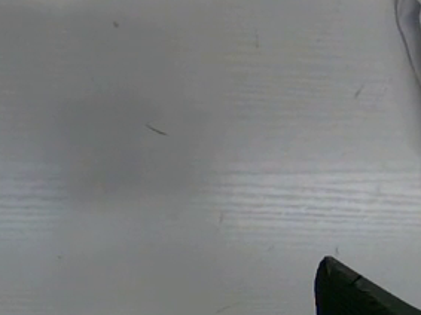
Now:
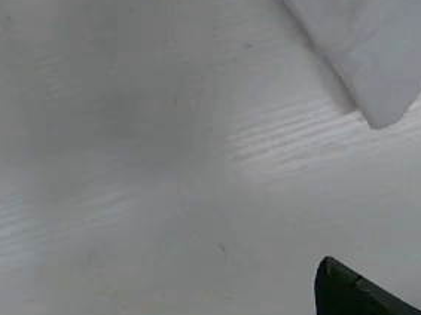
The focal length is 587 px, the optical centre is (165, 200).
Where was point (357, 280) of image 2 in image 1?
on the gripper
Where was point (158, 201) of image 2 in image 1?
[303, 185]
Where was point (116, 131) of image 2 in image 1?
[298, 103]
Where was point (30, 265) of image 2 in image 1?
[165, 208]
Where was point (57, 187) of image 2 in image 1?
[223, 139]
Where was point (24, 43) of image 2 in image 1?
out of view
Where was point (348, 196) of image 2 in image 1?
out of view
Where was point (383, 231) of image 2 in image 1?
out of view
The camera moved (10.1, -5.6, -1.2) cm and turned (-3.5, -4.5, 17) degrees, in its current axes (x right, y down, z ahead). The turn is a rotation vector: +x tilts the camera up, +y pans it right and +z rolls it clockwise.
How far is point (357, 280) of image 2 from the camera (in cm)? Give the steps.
Same point in image 1: it moves with the camera, so can't triangulate
Depth ≈ 12.3 cm
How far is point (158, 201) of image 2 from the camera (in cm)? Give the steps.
Same point in image 1: (303, 185)
Lens distortion: small
Corrected for the turn = (303, 185) rotated by (3.5, 4.5, -17) degrees = (337, 101)
Disparity in x = 337 - 158 = 179 px
Pixels from centre = 337 - 165 = 172 px
Depth = (focal length · move right - pixels from centre · move ahead) / disparity = (587 · 10.1 - 172 · (-1.2)) / 179 = (5928.7 - (-206.4)) / 179 = 6135.1 / 179 = 34.3 cm
